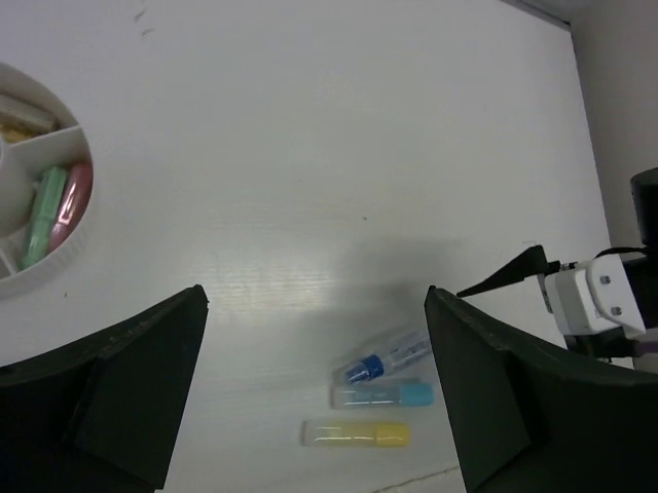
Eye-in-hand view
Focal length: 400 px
Operator: Reading the photo row by row from the top, which of the yellow marker at column 321, row 431 or the blue marker at column 407, row 348 would you reach first?
Robot: the blue marker
Operator: Suppose a check flags an error unless the blue marker at column 407, row 348 sits left of the gripper from the camera's view. Would the check pass?
Robot: no
